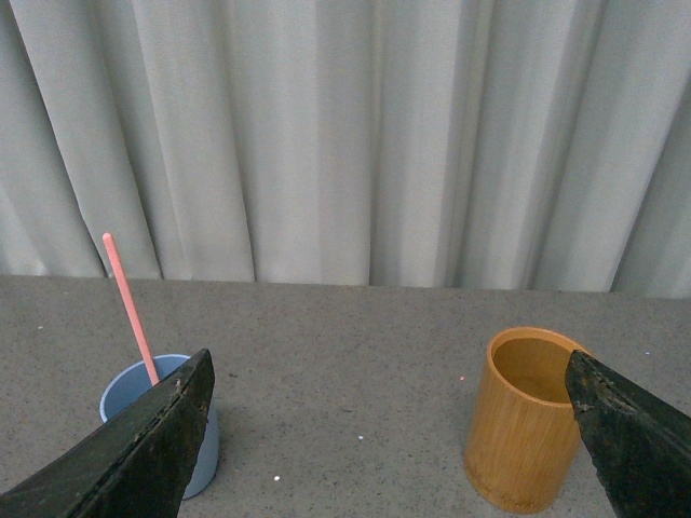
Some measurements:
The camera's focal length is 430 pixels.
The arm's lateral step to align the jaws with the pink chopstick at (109, 242) is eighteen centimetres left.
In the left-right direction, the tan cylindrical holder at (524, 439) is displaced from the claw by twelve centimetres right.
Only counting the approach direction, the pink chopstick at (109, 242) is forward of the fingertip plane by twenty centimetres.
The vertical component of the tan cylindrical holder at (524, 439)'s offset from the gripper axis, in the wrist image, is twenty centimetres down.
The fingertips would draw even with the tan cylindrical holder at (524, 439) after a forward move of thirteen centimetres.
